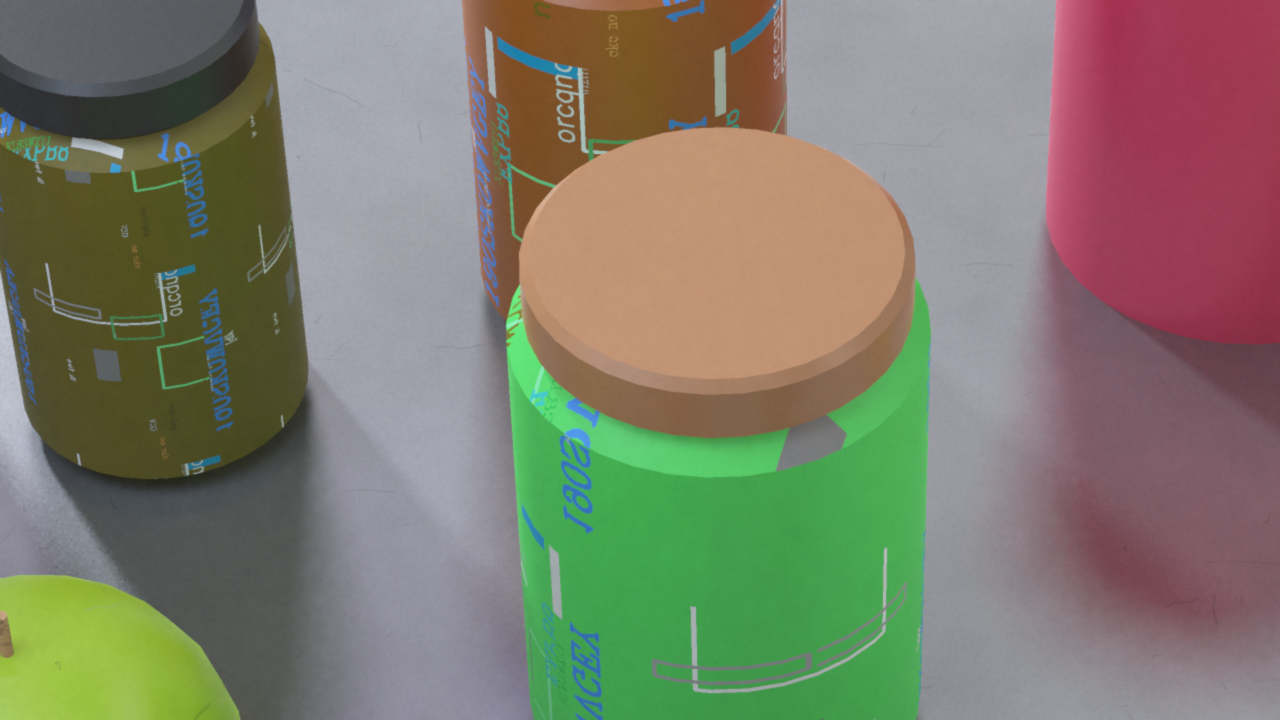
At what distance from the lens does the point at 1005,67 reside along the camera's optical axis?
1.030m

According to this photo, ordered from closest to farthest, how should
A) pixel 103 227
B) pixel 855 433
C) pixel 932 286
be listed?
pixel 855 433 < pixel 103 227 < pixel 932 286

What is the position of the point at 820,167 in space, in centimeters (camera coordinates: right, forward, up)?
(3.5, 81.1, 3.7)

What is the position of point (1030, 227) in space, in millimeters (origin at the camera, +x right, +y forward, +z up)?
(91, 987, 31)

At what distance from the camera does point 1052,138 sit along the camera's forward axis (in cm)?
96.9

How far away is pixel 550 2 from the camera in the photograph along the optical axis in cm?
88.1

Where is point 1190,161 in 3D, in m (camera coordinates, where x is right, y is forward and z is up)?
(0.120, 0.924, 0.043)

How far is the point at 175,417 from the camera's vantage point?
0.914 meters

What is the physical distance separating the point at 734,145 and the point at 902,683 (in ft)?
0.382

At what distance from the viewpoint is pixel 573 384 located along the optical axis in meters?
0.784

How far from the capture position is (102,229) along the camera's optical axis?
2.875ft

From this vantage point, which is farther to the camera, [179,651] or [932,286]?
[932,286]

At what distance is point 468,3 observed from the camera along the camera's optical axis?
0.907 m

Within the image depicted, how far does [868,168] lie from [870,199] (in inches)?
7.91

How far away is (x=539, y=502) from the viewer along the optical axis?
812 millimetres

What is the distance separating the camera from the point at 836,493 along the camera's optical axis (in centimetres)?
79.1

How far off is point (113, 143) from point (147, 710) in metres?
0.133

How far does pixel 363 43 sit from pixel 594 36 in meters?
0.170

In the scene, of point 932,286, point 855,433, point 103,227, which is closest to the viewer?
point 855,433

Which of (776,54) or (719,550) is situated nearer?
(719,550)

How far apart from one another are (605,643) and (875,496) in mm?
62

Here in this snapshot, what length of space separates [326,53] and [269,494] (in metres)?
0.152

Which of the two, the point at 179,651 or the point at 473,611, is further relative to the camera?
the point at 473,611
